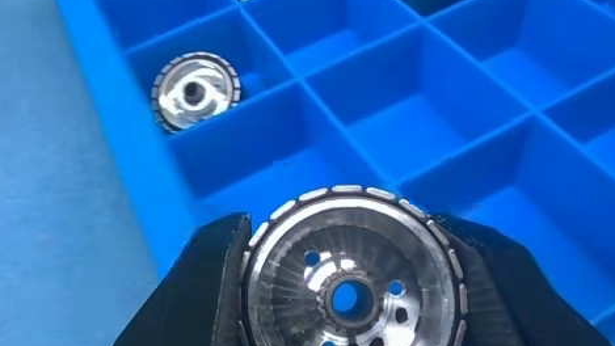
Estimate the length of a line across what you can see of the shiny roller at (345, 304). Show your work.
True span ≈ 3.4 cm
Endpoints: (244, 304), (466, 304)
Apparent span = 466 − 244 = 222 px
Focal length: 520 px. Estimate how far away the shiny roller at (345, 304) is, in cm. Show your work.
Distance = focal length × true span ÷ apparent span = 520 × 3.4 ÷ 222 = 8.0 cm
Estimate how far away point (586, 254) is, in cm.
15.4
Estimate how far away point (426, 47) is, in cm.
18.8
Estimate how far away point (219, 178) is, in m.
0.19
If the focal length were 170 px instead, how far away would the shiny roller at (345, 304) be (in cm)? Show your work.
Distance = focal length × true span ÷ apparent span = 170 × 3.4 ÷ 222 = 2.6 cm
